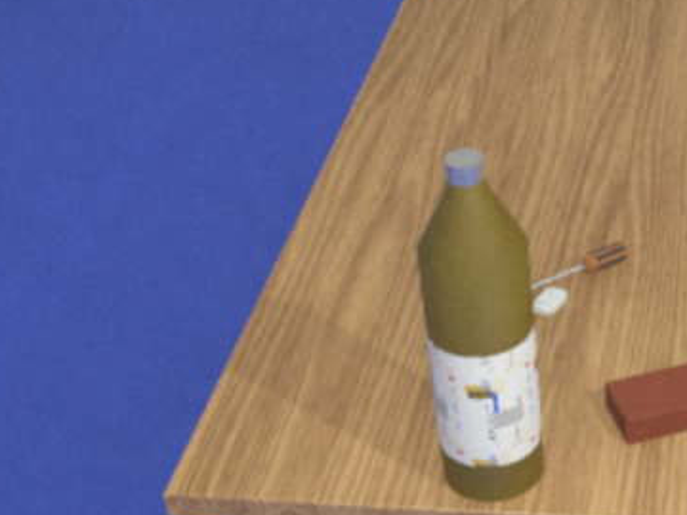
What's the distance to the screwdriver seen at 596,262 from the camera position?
From where the picture was taken, the screwdriver seen at 596,262 is about 147.9 centimetres away.
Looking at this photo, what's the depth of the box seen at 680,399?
The z-distance from the camera to the box seen at 680,399 is 126.3 centimetres.
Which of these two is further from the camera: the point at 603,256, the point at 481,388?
In terms of distance to the camera, between the point at 603,256 and the point at 481,388 the larger belongs to the point at 603,256.
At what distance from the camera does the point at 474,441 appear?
Seen from the camera, the point at 474,441 lies at a depth of 119.5 centimetres.
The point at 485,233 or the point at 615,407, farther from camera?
As for the point at 485,233 and the point at 615,407, the farther away is the point at 615,407.
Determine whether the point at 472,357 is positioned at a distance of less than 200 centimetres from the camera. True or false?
true
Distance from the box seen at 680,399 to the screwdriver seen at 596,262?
The vector from the screwdriver seen at 596,262 to the box seen at 680,399 has a length of 25.0 centimetres.
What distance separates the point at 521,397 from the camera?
The camera sees the point at 521,397 at a depth of 117.9 centimetres.
